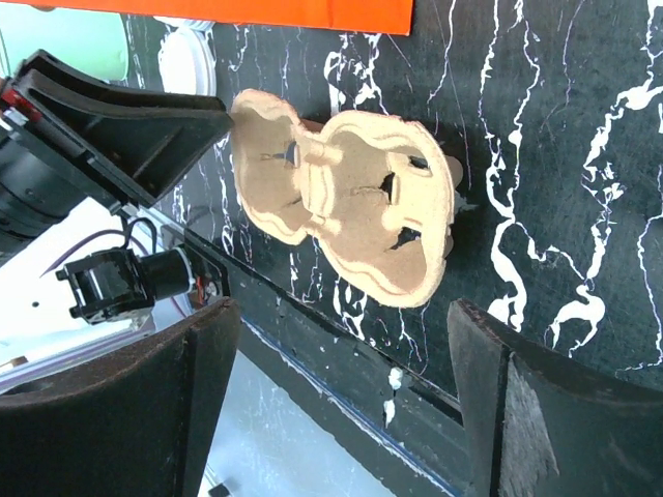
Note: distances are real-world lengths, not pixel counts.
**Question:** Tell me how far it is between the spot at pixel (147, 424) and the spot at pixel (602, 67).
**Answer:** 20.7 cm

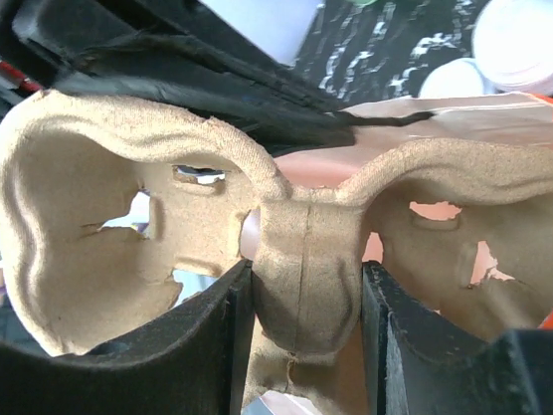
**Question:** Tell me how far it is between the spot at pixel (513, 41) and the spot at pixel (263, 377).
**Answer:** 33.8 cm

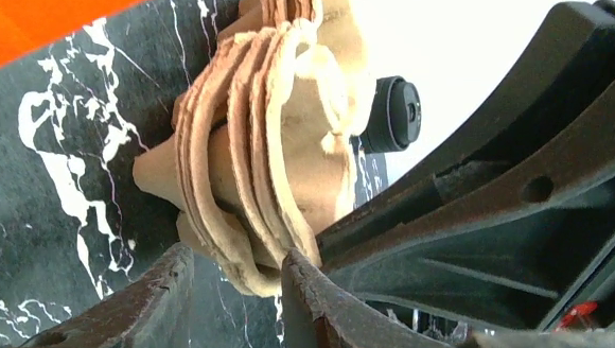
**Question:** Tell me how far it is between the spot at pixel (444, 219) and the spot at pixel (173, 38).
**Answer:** 15.9 cm

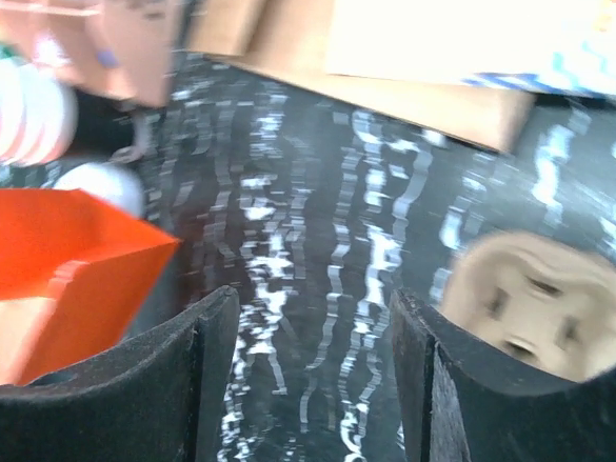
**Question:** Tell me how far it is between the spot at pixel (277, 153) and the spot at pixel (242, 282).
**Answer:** 12.8 cm

